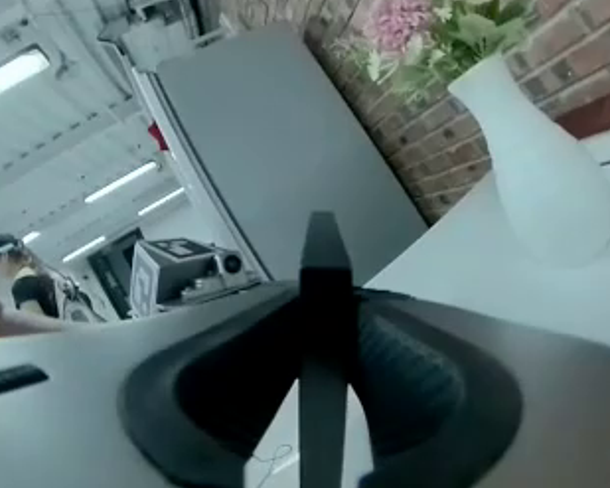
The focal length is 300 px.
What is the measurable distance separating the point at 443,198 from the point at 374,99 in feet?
1.304

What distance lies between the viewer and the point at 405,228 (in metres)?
0.938

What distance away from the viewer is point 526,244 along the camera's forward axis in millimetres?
264

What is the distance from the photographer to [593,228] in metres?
0.192

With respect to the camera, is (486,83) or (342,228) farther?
(342,228)

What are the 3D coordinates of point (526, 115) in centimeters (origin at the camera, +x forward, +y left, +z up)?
(19.4, -18.7, 9.4)

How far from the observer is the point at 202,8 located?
1809 millimetres

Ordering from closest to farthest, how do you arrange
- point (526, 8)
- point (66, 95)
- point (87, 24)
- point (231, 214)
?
point (526, 8) < point (231, 214) < point (87, 24) < point (66, 95)

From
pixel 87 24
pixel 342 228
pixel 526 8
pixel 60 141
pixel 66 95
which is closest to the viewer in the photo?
pixel 526 8

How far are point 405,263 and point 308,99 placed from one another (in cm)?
61.8

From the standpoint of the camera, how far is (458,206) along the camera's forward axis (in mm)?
567

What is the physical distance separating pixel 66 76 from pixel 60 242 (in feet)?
12.150

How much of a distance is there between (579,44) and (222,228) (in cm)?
89.0

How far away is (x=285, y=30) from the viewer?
83.5 centimetres

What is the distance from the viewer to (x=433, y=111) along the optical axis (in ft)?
2.247

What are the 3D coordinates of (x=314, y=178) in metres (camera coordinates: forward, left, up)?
(0.869, -0.029, 0.190)

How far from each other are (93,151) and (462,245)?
4.642m

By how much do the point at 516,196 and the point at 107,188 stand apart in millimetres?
5182

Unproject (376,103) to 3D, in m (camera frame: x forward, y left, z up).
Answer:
(0.864, -0.233, 0.443)

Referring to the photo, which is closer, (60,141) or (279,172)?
(279,172)

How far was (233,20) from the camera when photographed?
141.7cm

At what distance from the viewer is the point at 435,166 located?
833mm

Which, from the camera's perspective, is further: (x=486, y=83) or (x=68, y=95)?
(x=68, y=95)
